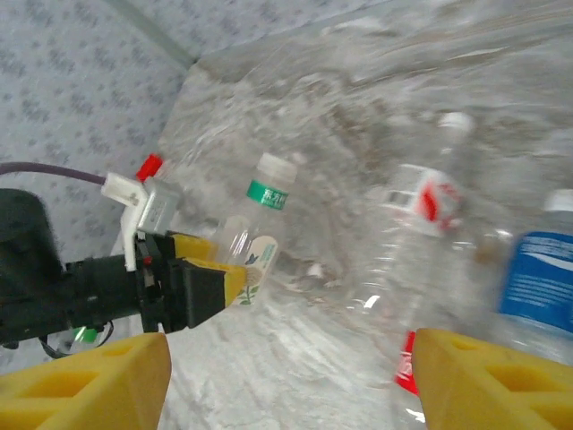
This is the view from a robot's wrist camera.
**What advance is still needed to bring the fingertips level with the bottle at pixel x=249, y=239?**
23.1 cm

**Along the approach axis only, how far from the fingertips to the white cap at pixel x=273, y=166?**
25.2 cm

**Which way is the bottle at pixel x=249, y=239 from the gripper, left or right?**
Left

**Tell me the sideways distance I'd have to cover to line up with the white cap at pixel x=273, y=166.**
Left 1.4 cm

